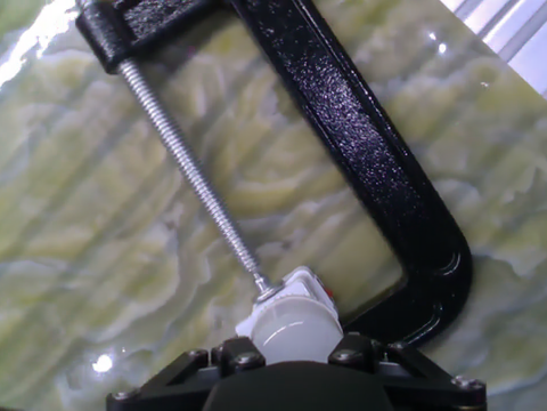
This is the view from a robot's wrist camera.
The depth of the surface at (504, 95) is 13.1 in.
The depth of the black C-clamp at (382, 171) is 13.0 in.
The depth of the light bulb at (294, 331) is 8.6 in.
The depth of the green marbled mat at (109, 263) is 14.4 in.
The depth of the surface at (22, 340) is 14.8 in.
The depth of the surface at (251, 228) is 14.0 in.
